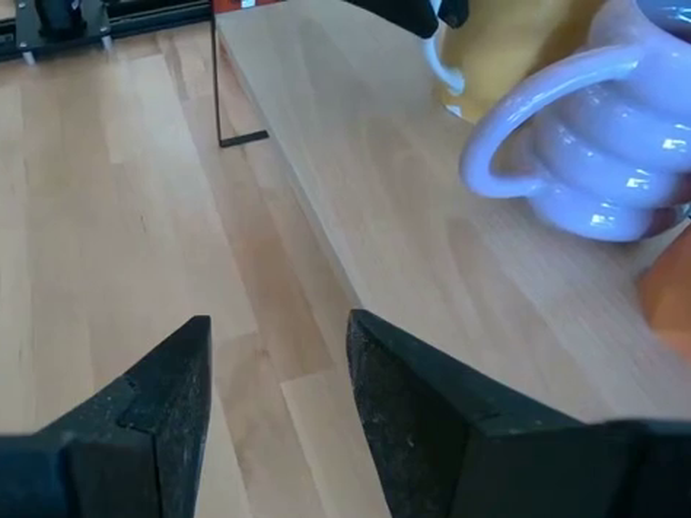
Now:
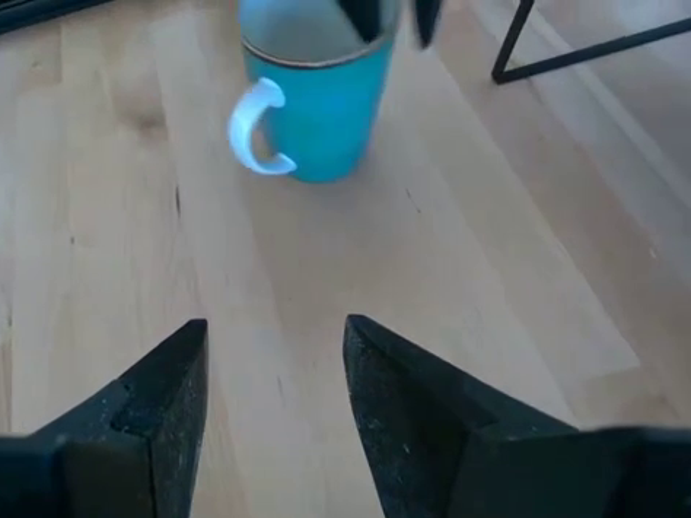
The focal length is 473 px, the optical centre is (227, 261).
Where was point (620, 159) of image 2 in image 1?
[284, 200]
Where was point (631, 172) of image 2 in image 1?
[289, 208]
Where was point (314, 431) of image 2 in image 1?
[37, 381]
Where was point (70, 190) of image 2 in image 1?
out of view
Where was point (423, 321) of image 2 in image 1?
[131, 306]
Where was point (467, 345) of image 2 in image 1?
[156, 320]
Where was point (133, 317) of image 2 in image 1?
out of view
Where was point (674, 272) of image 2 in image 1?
[296, 271]
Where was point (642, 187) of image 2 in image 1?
[292, 218]
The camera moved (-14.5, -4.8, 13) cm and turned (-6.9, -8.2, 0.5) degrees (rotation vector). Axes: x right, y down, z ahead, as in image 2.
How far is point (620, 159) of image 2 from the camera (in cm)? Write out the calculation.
Same point in image 1: (284, 200)
Lens distortion: small
With the camera's turn undone = (284, 200) rotated by (6.9, 8.2, -0.5) degrees = (356, 137)
Shift in x = 356 - 620 = -264 px
Pixels from centre = 356 - 227 = 129 px
Depth = (focal length * move right - pixels from centre * move ahead) / shift = (473 * (-14.5) - 129 * 13) / (-264) = (-6858.5 - 1677) / (-264) = -8535.5 / (-264) = 32.3 cm
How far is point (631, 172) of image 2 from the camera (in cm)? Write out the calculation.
Same point in image 1: (289, 208)
Lens distortion: small
With the camera's turn undone = (289, 208) rotated by (6.9, 8.2, -0.5) degrees = (361, 146)
Shift in x = 361 - 631 = -270 px
Pixels from centre = 361 - 227 = 134 px
Depth = (focal length * move right - pixels from centre * move ahead) / shift = (473 * (-14.5) - 134 * 13) / (-270) = (-6858.5 - 1742) / (-270) = -8600.5 / (-270) = 31.9 cm
